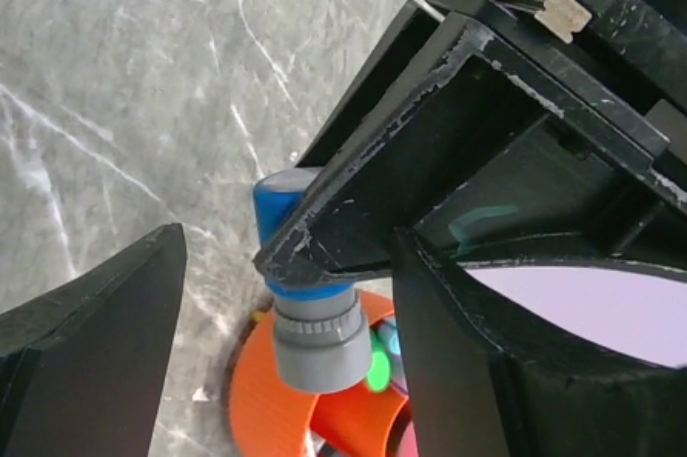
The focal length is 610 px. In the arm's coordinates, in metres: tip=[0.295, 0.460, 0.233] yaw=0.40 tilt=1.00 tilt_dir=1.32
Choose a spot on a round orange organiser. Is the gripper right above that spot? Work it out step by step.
Round orange organiser: pixel (271, 414)
Going straight down, the gripper lands at: (279, 238)
Gap right in the picture ≈ 0.121 m
Gap up in the picture ≈ -0.162 m
Picture right, in the arm's axes = (cos(yaw), sin(yaw)) = (cos(0.40), sin(0.40)) = (0.921, 0.389)
Picture up, in the arm's axes = (-sin(yaw), cos(yaw)) = (-0.389, 0.921)
Move = gap right × picture right + gap up × picture up = 0.121 × (0.921, 0.389) + (-0.162) × (-0.389, 0.921) = (0.174, -0.102) m
Target = tip + move = (0.295, 0.460) + (0.174, -0.102) = (0.469, 0.358) m
Distance to move = √(0.174² + (-0.102)²) = 0.202 m
Lined up (within 0.02 m)? 0.202 ≥ 0.02, so no
